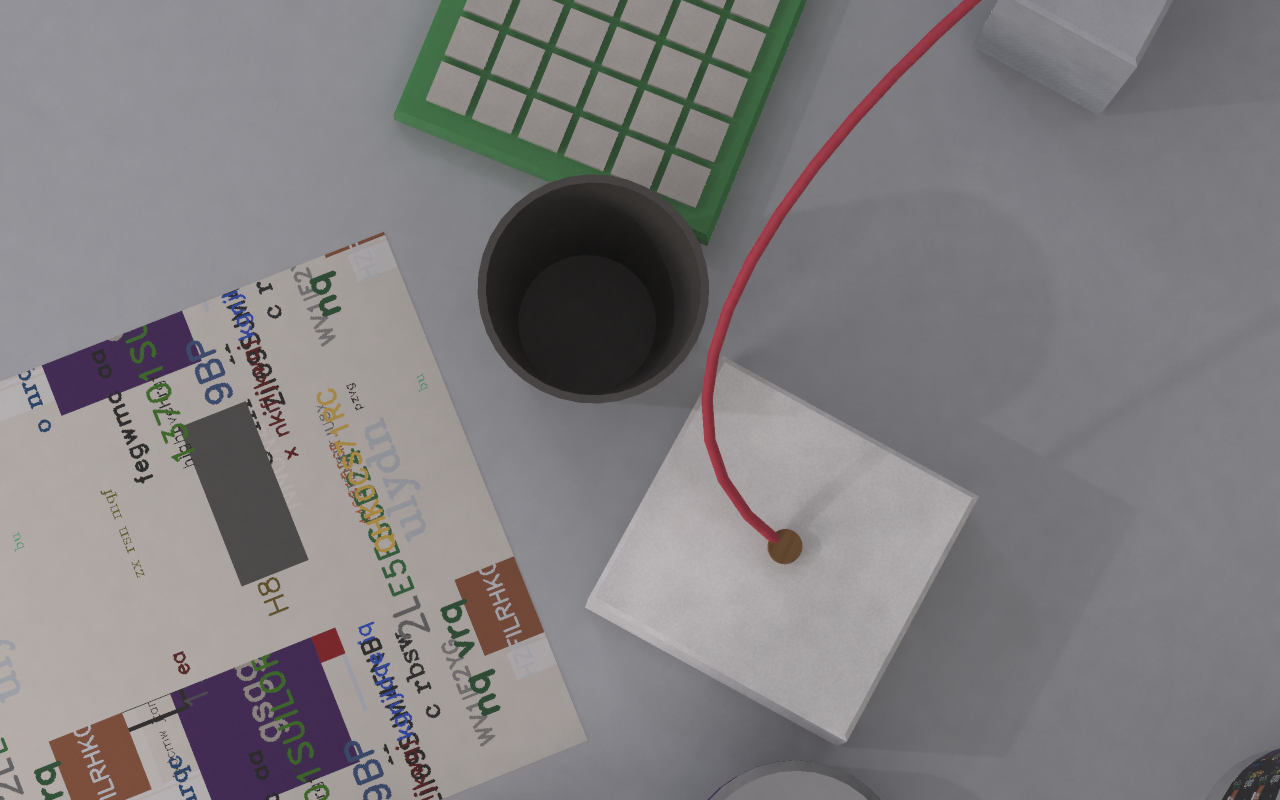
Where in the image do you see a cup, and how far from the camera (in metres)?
(593, 288), 1.585 metres

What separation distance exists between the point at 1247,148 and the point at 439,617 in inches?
14.25

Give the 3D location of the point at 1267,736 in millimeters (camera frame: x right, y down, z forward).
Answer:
(239, 128, 1577)

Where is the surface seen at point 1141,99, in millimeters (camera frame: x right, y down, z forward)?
(195, -117, 1606)

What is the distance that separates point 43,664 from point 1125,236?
446 mm

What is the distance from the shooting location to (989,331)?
62.70 inches

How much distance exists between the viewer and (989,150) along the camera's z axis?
5.254ft

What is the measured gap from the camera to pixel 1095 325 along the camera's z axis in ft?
5.232

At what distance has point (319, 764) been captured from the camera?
5.124 ft

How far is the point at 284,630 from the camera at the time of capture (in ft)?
5.143

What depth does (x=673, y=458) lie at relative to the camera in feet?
5.043

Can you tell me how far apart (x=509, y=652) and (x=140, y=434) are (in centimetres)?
16.3

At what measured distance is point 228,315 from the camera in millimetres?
1582

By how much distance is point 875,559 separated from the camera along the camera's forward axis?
1.535 metres

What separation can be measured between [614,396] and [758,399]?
7.3 centimetres
